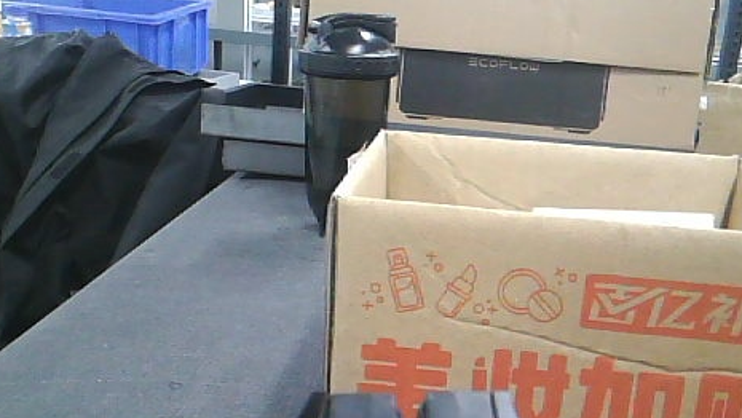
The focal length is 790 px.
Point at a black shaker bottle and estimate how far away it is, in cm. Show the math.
Position in the image: (347, 56)
Endpoints: (305, 124), (385, 119)
Size in the image = sqrt((385 - 305)^2 + (124 - 119)^2) = 80 px
Real size: about 7.2 cm
Distance from the camera = focal length * real size / size in the image = 790 * 7.2 / 80 = 71.1 cm
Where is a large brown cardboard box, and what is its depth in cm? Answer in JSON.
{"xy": [670, 358], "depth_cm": 31.3}
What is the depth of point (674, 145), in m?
0.924
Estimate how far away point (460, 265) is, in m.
0.315
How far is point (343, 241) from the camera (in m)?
0.314
